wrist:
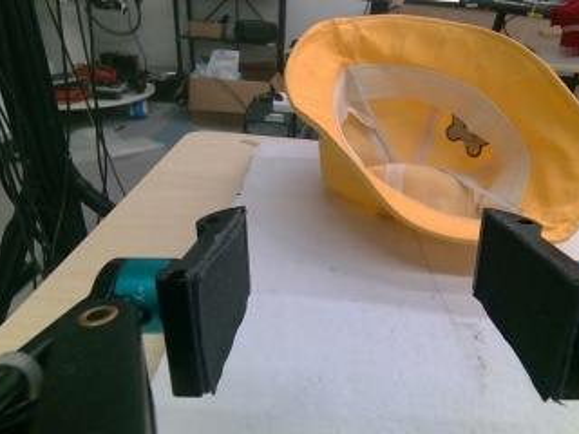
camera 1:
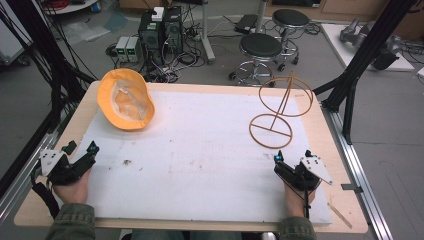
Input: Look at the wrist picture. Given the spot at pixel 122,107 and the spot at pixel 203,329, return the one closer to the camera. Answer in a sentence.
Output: When the spot at pixel 122,107 and the spot at pixel 203,329 are compared by distance to the camera, the closer is the spot at pixel 203,329.
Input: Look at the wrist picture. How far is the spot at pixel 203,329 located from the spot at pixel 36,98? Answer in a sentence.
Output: As the crow flies, the spot at pixel 203,329 to the spot at pixel 36,98 is 112.8 cm.
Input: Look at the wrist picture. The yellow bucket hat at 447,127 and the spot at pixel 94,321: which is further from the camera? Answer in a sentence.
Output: Out of the yellow bucket hat at 447,127 and the spot at pixel 94,321, the one further from the camera is the yellow bucket hat at 447,127.
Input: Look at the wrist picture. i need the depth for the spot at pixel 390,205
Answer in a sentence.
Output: The depth of the spot at pixel 390,205 is 21.5 cm.
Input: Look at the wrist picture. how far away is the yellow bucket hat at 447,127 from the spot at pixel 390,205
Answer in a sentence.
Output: distance from the spot at pixel 390,205 to the yellow bucket hat at 447,127 is roughly 17.8 cm
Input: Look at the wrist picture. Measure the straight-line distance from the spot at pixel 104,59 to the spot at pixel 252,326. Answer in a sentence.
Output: Taking depth into account, the spot at pixel 104,59 and the spot at pixel 252,326 are 305.6 cm apart.
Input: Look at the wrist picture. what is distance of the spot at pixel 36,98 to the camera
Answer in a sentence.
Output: The camera sees the spot at pixel 36,98 at a depth of 99.1 cm.
